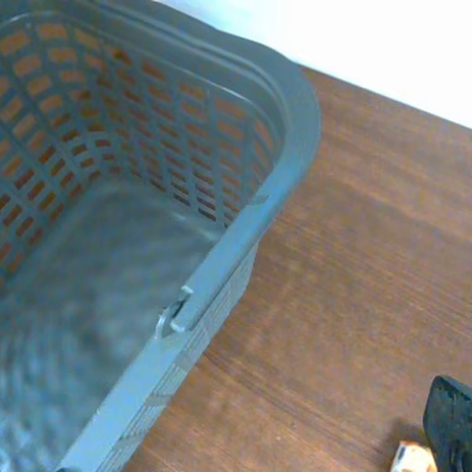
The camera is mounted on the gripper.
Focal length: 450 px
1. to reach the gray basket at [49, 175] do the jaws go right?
no
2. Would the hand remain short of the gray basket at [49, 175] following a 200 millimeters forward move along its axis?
yes
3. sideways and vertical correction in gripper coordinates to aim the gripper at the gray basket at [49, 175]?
left by 175 millimeters and down by 70 millimeters
